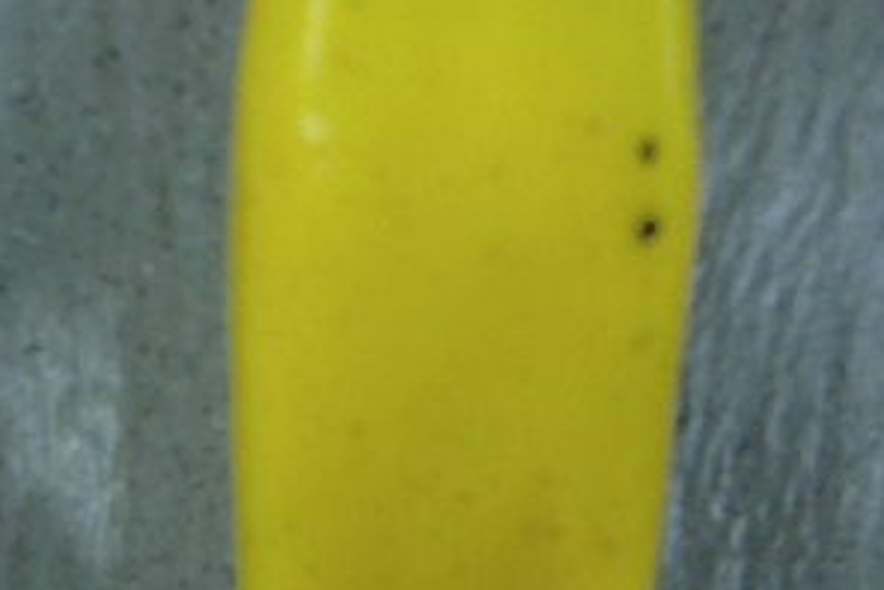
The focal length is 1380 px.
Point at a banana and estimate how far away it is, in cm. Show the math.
Pixel: (462, 195)
Endpoints: (230, 271), (689, 271)
Apparent size = 689 - 230 = 459 px
Real size: about 3.9 cm
Distance from the camera = focal length * real size / apparent size = 1380 * 3.9 / 459 = 11.7 cm
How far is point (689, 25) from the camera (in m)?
0.116
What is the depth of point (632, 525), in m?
0.125
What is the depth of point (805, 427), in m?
0.142
